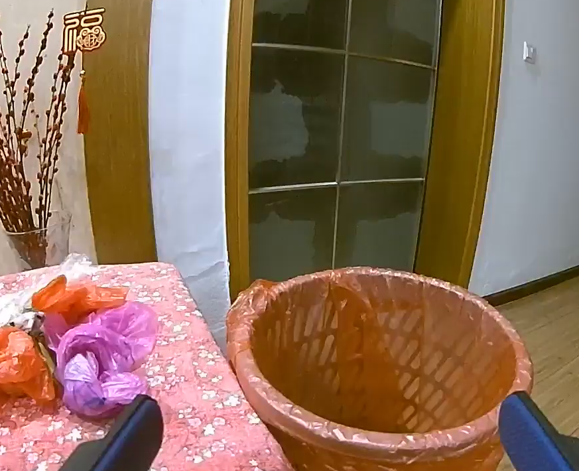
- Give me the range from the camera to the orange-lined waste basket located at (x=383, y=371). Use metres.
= 0.50
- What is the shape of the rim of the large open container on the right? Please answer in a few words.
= Round, appearing oval
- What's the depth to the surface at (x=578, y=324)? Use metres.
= 1.64
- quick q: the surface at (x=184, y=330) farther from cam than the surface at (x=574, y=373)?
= no
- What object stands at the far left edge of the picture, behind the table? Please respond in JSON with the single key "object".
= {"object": "clear vase holding tall budded branches"}
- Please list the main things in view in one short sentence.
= The photo shows a lined waste basket, crumpled plastic bags on a table with a floral cloth, a vase of branches, a hanging ornament, a paneled glass door, and two gripper fingertips.
